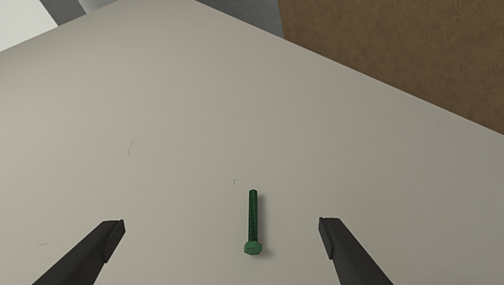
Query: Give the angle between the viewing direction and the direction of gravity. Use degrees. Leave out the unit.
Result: 47
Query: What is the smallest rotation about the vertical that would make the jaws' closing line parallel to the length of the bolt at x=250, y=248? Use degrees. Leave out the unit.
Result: 89
